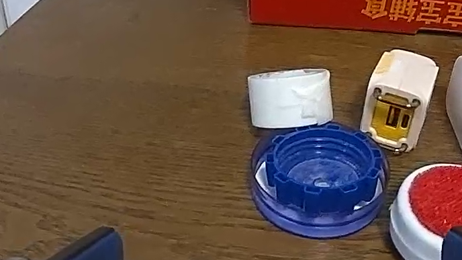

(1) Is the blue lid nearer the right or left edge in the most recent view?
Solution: Right
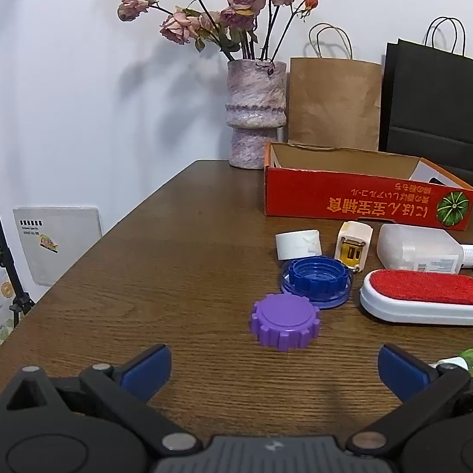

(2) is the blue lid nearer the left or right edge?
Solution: Right
